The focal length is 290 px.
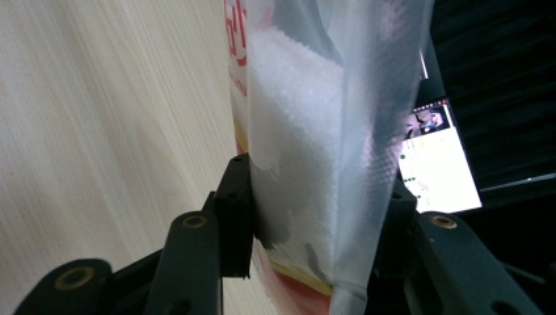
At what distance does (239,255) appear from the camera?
3.16 inches

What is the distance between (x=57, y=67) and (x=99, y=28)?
59 millimetres

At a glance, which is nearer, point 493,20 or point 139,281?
point 139,281

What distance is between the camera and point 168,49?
29.8 centimetres

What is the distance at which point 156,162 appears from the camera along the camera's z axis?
0.23m

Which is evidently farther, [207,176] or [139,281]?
[207,176]

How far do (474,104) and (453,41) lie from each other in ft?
1.19

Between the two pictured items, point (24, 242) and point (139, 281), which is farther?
point (24, 242)

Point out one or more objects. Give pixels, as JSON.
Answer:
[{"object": "bag", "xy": [315, 131]}]

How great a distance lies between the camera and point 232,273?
81mm

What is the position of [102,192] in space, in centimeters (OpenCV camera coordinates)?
(-11.2, 2.2, 18.3)

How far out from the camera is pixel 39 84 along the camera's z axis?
166mm

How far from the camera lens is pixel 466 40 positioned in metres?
1.51

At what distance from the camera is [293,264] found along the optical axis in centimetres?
8.1

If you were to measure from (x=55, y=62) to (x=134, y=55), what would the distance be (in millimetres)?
75

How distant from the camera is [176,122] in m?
0.27

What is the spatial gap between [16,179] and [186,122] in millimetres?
159

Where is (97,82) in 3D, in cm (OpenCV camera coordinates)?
(-12.9, -5.5, 20.4)
